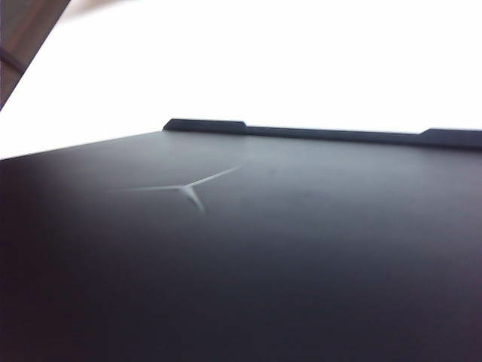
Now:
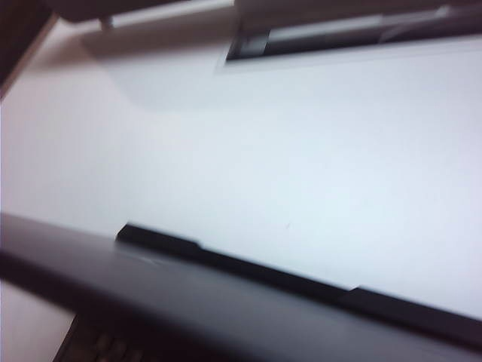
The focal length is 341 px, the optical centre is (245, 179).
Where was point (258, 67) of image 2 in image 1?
out of view
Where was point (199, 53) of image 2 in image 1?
out of view
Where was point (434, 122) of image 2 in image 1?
out of view
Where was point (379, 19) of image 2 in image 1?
out of view
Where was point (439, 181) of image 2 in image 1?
out of view
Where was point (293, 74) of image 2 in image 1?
out of view
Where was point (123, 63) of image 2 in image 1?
out of view
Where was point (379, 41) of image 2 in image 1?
out of view
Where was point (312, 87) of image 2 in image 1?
out of view
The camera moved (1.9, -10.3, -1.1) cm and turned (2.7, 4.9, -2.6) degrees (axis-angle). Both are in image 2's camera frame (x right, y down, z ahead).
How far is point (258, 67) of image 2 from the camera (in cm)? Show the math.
Match in image 1: out of view, so can't triangulate
Estimated depth: about 48.4 cm
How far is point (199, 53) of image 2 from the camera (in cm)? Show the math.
Match in image 1: out of view, so can't triangulate
Estimated depth: about 55.5 cm
